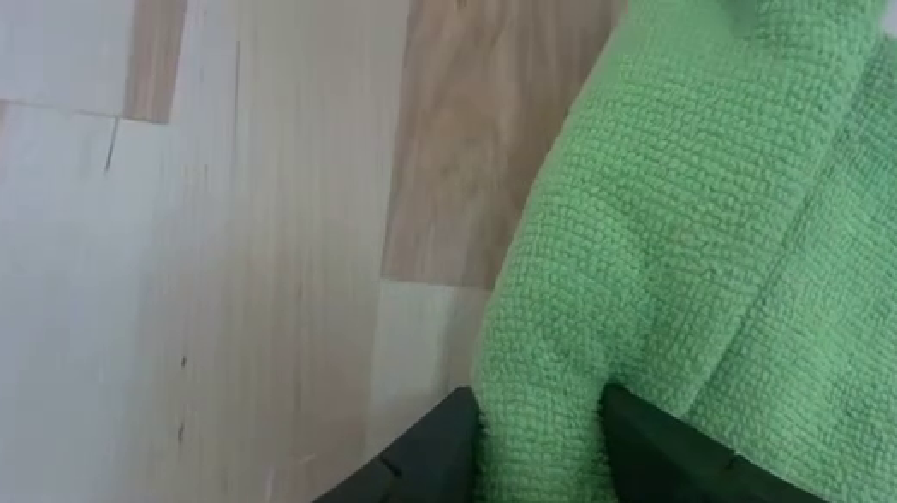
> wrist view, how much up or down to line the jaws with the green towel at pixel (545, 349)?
up: 1.7 centimeters
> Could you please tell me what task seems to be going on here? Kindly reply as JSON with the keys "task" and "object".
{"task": "gripping or handling a cloth, possibly to fold or move it", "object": "green cloth"}
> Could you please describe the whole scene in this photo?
A soft, textured green cloth lies on a wooden surface made of light and darker brown pieces. Two dark gripper fingers reach in from the bottom edge, with part of the cloth between them. The left side of the wooden surface is clear.
